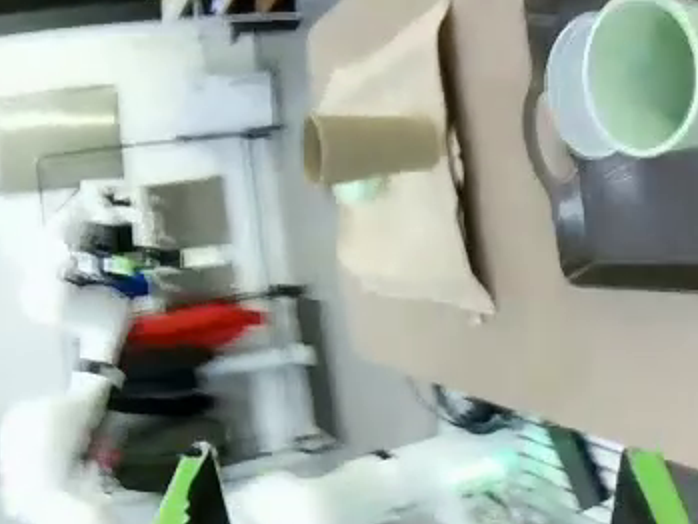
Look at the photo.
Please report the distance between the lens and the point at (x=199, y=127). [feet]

14.4 feet.

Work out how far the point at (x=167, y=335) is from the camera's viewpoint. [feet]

13.7 feet.

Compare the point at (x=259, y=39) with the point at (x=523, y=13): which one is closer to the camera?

The point at (x=523, y=13).

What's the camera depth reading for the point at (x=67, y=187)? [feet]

14.0 feet.

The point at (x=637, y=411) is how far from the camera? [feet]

2.0 feet.

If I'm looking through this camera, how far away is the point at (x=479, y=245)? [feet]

2.8 feet.

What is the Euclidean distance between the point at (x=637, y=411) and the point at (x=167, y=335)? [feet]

12.5 feet.

